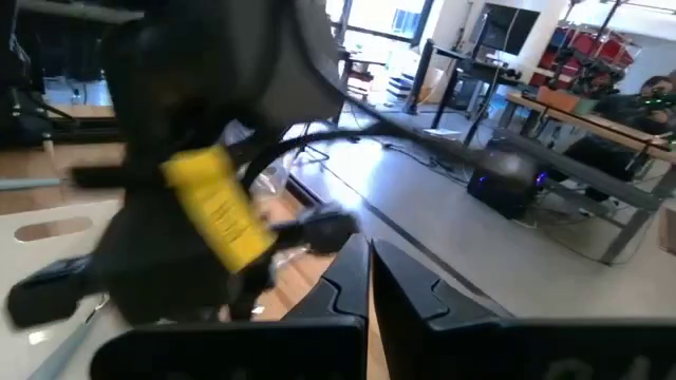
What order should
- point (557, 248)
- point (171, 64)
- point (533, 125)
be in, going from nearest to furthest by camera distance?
1. point (171, 64)
2. point (557, 248)
3. point (533, 125)

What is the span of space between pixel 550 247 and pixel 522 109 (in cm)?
132.2

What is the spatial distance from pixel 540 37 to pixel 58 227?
5314 mm

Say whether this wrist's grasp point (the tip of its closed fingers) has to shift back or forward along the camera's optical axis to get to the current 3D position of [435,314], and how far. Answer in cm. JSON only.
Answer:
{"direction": "back", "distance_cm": 4.9}

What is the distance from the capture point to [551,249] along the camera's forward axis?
2.457 metres

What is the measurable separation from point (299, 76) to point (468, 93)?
4.674 meters

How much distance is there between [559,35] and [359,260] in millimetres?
5364

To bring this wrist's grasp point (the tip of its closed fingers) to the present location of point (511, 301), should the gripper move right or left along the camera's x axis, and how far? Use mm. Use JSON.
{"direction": "right", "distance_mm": 904}

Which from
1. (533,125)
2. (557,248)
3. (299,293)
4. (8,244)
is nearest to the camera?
(8,244)

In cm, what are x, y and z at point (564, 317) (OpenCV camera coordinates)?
(120.1, 69.8, 185.1)

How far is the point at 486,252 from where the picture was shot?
2.216 metres

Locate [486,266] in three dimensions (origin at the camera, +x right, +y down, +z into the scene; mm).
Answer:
(867, 471, 2087)

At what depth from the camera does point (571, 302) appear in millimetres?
1977

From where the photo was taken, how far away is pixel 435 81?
4.984 meters

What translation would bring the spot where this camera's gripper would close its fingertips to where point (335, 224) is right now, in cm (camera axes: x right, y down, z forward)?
(-1.6, 0.1, 8.8)

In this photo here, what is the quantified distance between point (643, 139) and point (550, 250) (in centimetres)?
94.9

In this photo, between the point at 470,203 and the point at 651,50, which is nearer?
the point at 470,203

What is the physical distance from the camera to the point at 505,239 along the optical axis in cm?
243.6

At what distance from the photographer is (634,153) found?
245.3 centimetres

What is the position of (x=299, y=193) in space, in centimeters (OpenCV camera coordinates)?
(-7.8, 0.7, 59.0)

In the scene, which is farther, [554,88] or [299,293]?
[554,88]

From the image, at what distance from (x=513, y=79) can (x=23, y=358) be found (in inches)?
148.87

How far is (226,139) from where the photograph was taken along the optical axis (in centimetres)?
14.9

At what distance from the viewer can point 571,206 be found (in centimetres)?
299.7

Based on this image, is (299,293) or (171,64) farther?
(299,293)

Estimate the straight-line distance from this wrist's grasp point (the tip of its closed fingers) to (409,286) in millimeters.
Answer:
39

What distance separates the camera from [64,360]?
0.909 feet
